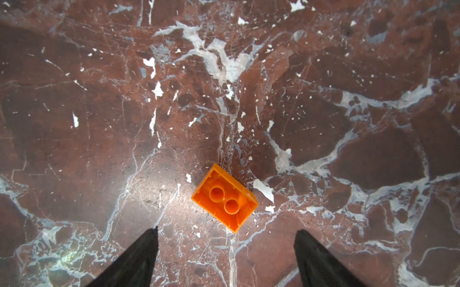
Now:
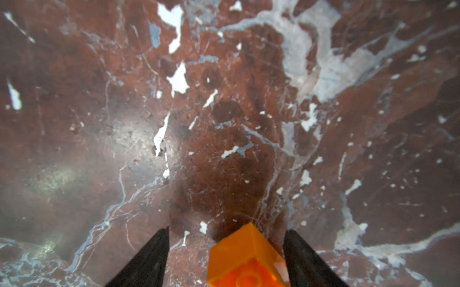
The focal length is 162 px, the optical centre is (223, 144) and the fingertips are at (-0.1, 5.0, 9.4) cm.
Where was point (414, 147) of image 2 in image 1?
[292, 93]
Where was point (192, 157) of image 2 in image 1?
[172, 130]
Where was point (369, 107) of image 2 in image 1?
[258, 79]
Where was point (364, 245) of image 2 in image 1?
[295, 165]
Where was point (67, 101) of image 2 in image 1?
[102, 116]
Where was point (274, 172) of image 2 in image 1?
[221, 128]
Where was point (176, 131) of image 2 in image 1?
[161, 118]
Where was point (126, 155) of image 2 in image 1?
[135, 139]
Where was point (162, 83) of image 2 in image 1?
[150, 94]
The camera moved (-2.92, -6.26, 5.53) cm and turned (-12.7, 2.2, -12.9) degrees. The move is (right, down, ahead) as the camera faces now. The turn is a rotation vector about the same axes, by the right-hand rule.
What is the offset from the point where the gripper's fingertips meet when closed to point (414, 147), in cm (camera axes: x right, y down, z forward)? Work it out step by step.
Same point in image 1: (292, 93)
Lens distortion: small
Without the rotation = (292, 93) rotated by (12.7, -2.2, 12.9) degrees = (305, 70)
Disparity in x = 305 - 414 = -109 px
Pixels from centre = 305 - 223 = 82 px
Depth = (focal length · move right - pixels from centre · move ahead) / disparity = (162 · (-2.92) - 82 · 5.53) / (-109) = (-473.04 - 453.46) / (-109) = -926.5 / (-109) = 8.5 cm
Right of the camera = (x - centre x) · depth / focal length = (414 - 223) · 8.5 / 162 = 10.0 cm
Down from the camera = (y - centre y) · depth / focal length = (147 - 144) · 8.5 / 162 = 0.2 cm
From the fingertips = (right, down, depth) - fingertips = (10.0, 0.2, 8.5) - (-0.1, 5.0, 9.4) = (10.1, -4.8, -0.9) cm
Is that point where the fingertips would close? no
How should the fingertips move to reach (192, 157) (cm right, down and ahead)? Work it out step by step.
Same point in image 1: (172, 130)
Lens distortion: small
Without the rotation = (172, 130) rotated by (12.7, -2.2, 12.9) degrees = (171, 80)
Disparity in y = 80 - 157 = -77 px
Pixels from centre = 80 - 144 = -64 px
Depth = (focal length · move down - pixels from centre · move ahead) / disparity = (162 · (-6.26) - (-64) · 5.53) / (-77) = (-1014.12 - (-353.92)) / (-77) = -660.2 / (-77) = 8.6 cm
Right of the camera = (x - centre x) · depth / focal length = (192 - 223) · 8.6 / 162 = -1.6 cm
Down from the camera = (y - centre y) · depth / focal length = (157 - 144) · 8.6 / 162 = 0.7 cm
From the fingertips = (right, down, depth) - fingertips = (-1.6, 0.7, 8.6) - (-0.1, 5.0, 9.4) = (-1.5, -4.3, -0.8) cm
Is that point where the fingertips would close? no
